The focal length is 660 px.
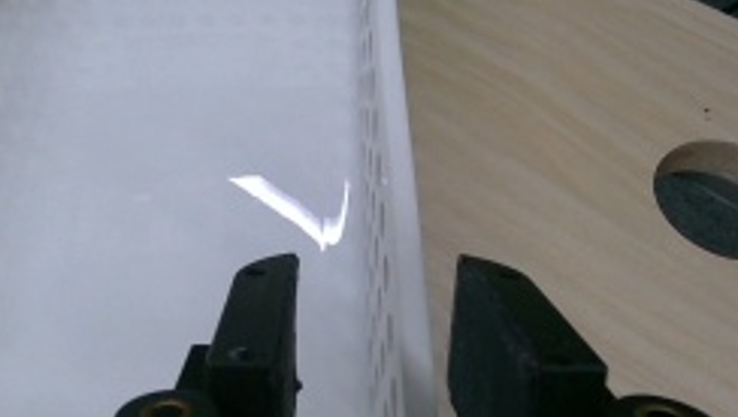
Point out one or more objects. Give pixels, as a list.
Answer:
- basket (391, 200)

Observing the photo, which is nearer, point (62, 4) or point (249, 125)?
point (249, 125)

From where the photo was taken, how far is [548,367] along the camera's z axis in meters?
0.071

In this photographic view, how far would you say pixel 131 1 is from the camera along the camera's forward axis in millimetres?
284

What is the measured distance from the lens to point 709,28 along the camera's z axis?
283mm

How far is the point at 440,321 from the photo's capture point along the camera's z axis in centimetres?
20.7

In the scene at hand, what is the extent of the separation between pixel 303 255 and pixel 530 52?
5.03 inches

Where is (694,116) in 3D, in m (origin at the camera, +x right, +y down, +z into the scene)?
(0.119, -0.033, 0.257)

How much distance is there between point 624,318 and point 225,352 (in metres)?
0.167

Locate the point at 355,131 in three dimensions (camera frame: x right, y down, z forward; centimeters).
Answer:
(-0.6, -2.8, 24.4)

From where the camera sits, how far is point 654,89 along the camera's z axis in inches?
10.39

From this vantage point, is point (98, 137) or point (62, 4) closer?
point (98, 137)

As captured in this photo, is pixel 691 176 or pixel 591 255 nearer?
pixel 591 255

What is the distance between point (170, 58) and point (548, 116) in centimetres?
14.9

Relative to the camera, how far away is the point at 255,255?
0.709 ft

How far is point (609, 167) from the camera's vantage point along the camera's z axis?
24.2 centimetres

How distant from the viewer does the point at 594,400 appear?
0.072m

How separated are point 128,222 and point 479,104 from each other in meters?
0.136
